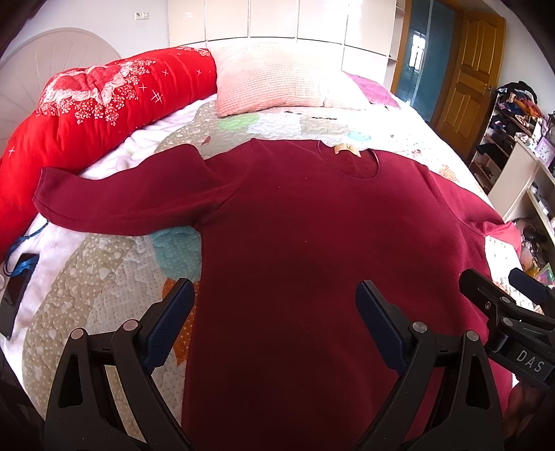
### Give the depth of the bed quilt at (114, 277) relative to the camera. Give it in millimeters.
171 millimeters

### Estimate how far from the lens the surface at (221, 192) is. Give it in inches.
9.3 inches

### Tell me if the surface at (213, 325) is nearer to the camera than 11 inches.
yes

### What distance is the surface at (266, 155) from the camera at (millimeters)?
294 millimeters

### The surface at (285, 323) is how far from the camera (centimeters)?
14.9 centimeters

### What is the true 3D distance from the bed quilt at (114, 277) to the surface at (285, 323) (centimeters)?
17.6 centimeters

